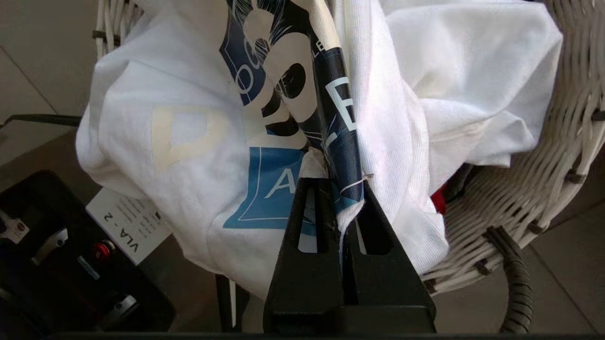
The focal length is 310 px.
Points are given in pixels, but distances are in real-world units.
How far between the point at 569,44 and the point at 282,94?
0.201m

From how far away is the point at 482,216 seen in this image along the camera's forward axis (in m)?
0.237

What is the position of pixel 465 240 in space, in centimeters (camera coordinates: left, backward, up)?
(-12.3, -23.4, -5.4)

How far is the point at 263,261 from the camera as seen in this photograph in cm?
11.9

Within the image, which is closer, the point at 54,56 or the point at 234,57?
the point at 234,57

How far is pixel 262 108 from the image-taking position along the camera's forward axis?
0.482 ft

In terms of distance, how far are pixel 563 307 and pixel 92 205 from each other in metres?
0.759

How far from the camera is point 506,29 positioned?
0.148m

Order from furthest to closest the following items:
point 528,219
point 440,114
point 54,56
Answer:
point 54,56 → point 528,219 → point 440,114

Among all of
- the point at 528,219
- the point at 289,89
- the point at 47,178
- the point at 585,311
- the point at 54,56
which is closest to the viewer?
the point at 289,89

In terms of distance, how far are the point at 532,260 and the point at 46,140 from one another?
0.756 meters

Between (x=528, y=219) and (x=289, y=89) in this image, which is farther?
(x=528, y=219)

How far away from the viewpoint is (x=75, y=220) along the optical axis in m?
0.408

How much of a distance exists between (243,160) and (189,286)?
0.307 m

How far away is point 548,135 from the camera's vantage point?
0.712ft

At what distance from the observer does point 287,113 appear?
137 mm

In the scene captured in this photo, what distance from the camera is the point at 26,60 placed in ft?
2.163

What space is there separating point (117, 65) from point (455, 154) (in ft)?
0.637

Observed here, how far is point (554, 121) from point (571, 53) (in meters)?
0.044

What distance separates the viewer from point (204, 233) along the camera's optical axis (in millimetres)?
135

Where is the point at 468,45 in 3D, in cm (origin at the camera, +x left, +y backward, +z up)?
(-7.9, -14.8, 5.9)

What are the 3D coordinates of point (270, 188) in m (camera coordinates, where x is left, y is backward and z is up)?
(0.014, -0.132, -0.008)

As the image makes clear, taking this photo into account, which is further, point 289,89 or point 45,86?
point 45,86
